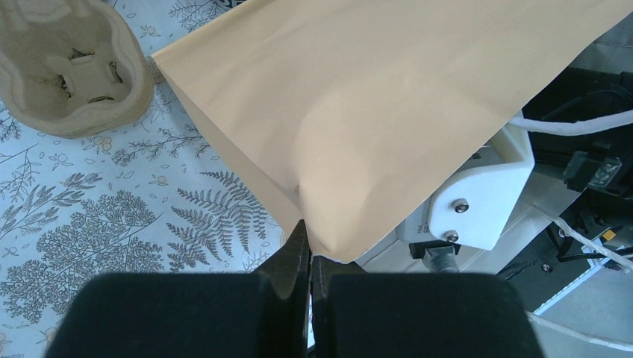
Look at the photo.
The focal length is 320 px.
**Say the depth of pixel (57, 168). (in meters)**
0.315

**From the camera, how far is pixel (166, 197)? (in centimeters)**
33.5

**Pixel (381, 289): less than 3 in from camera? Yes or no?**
Yes.

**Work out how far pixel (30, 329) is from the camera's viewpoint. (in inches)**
12.0

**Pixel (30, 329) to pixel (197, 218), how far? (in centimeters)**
18.3

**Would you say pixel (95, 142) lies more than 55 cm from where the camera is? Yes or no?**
No.

